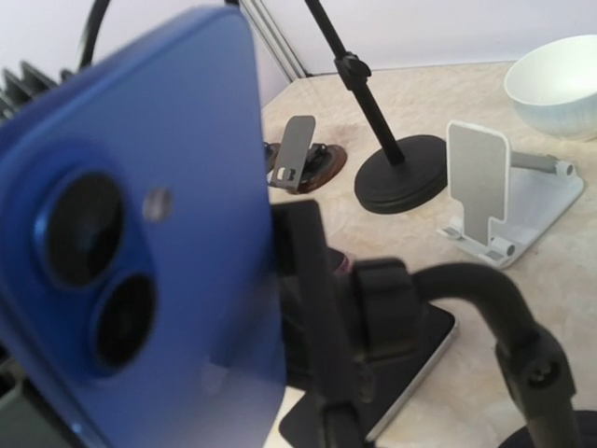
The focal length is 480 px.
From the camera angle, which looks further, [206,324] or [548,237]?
[548,237]

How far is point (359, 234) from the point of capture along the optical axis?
472mm

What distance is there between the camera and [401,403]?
0.307 meters

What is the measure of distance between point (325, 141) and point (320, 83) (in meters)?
0.238

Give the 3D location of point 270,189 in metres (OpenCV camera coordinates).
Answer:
(-0.031, -0.048, 0.649)

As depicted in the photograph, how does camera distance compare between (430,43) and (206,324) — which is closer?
(206,324)

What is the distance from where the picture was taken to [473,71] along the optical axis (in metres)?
0.594

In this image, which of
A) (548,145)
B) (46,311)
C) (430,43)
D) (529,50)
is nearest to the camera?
(46,311)

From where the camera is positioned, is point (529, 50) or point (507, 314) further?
point (529, 50)

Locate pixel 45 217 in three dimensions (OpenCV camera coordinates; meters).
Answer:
(-0.029, -0.001, 0.052)

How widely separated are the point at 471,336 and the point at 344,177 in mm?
291

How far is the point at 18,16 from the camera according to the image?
27.06 inches

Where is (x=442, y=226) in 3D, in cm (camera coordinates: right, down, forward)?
(13.3, 0.2, 41.6)

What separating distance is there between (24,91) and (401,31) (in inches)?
27.75

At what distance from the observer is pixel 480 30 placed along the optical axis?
0.596m

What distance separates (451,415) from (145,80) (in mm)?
287

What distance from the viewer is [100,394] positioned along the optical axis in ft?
0.227

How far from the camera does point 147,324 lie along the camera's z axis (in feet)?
0.251

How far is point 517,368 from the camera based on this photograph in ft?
0.356

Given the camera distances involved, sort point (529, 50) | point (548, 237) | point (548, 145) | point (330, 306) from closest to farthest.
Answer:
point (330, 306) → point (548, 237) → point (548, 145) → point (529, 50)

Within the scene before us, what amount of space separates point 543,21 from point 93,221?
0.616 metres

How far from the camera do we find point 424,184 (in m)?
0.449

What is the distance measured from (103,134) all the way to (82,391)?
38 mm
